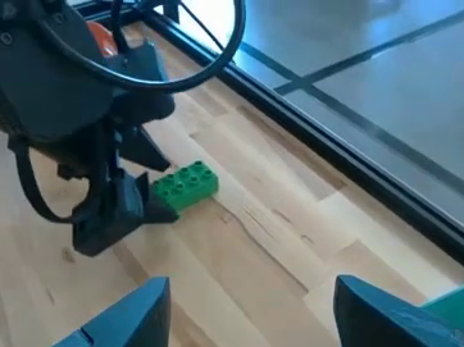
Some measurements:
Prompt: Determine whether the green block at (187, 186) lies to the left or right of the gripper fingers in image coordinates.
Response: Left.

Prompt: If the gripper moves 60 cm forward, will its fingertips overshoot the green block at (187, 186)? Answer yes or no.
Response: Yes.

